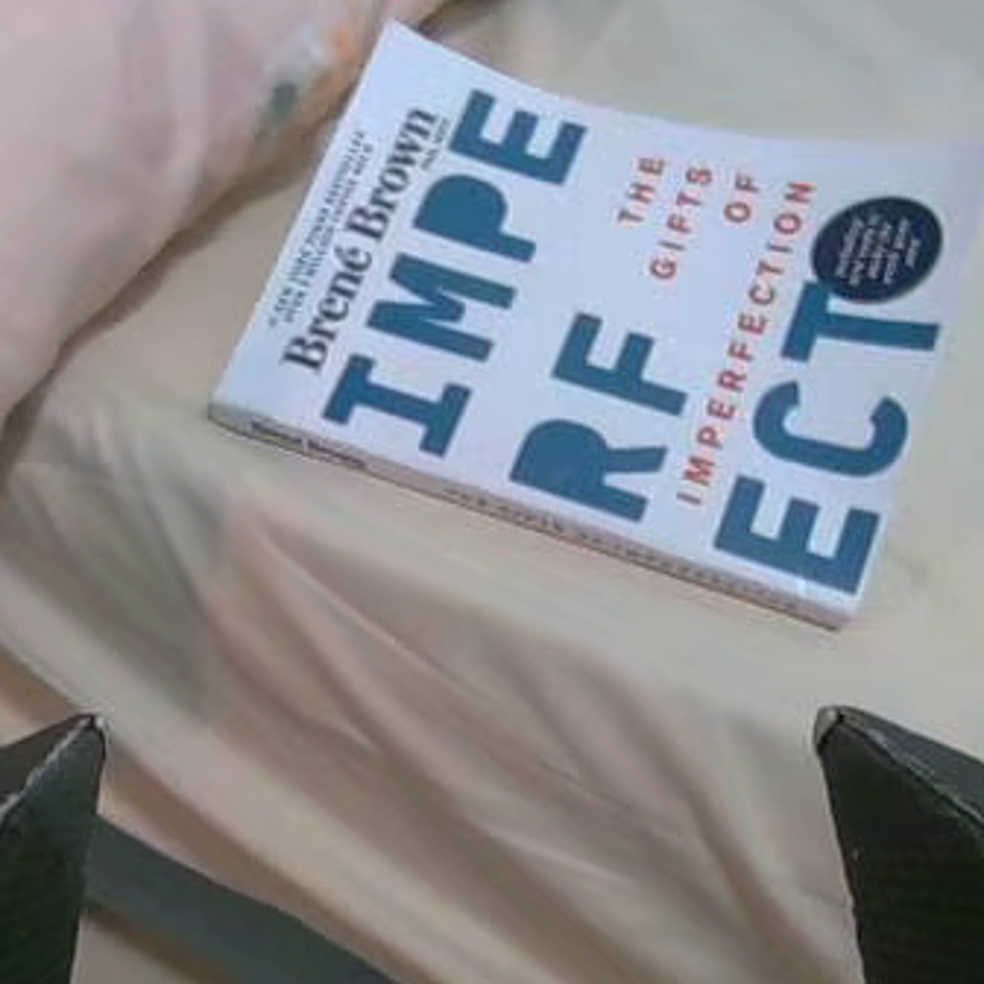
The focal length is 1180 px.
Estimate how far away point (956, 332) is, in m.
0.42
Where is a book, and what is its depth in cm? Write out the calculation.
Pixel: (613, 308)
Edges: (309, 189), (926, 394)
Apparent size = √((926 - 309)² + (394 - 189)²) = 650 px
Real size ≈ 19.3 cm
Distance = focal length × real size / apparent size = 1180 × 19.3 / 650 = 35.0 cm
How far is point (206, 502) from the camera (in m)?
0.35
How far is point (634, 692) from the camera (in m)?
0.31
